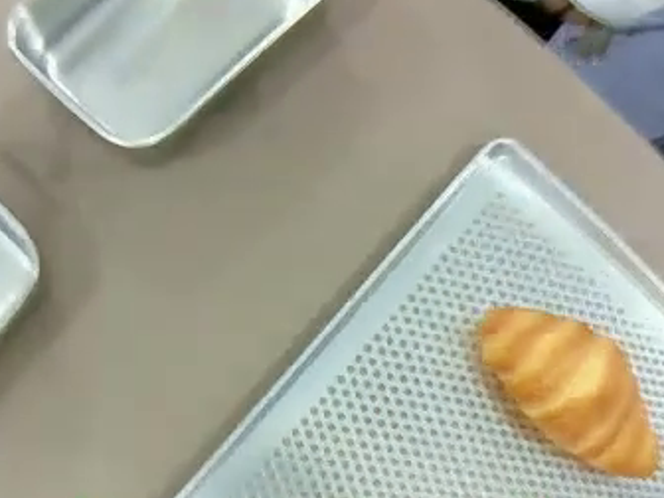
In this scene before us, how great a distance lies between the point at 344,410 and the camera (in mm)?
408

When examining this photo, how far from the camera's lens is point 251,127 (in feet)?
1.430

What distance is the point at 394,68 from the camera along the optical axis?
1.499 feet

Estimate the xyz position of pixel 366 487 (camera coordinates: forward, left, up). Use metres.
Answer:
(0.401, -0.020, -0.138)

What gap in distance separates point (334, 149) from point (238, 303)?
0.367ft

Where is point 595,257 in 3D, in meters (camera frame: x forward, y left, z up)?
(0.450, -0.173, -0.004)

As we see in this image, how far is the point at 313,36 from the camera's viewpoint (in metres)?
0.454

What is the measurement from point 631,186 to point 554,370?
159 mm

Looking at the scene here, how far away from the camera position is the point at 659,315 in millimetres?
449

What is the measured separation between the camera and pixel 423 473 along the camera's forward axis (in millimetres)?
407

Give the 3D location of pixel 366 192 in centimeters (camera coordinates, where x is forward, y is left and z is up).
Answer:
(43.7, -2.1, 3.5)

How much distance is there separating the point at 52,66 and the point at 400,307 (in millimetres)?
264

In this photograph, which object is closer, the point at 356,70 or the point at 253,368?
the point at 253,368

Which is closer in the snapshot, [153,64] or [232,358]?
[232,358]

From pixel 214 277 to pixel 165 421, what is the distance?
0.290 ft

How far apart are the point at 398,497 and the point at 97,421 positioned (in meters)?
0.181

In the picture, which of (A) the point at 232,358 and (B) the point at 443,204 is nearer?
(A) the point at 232,358

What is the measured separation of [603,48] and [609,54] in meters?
0.020

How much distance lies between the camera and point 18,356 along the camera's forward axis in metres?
0.389

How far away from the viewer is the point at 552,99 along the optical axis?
469 mm

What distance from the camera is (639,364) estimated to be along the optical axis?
1.443ft
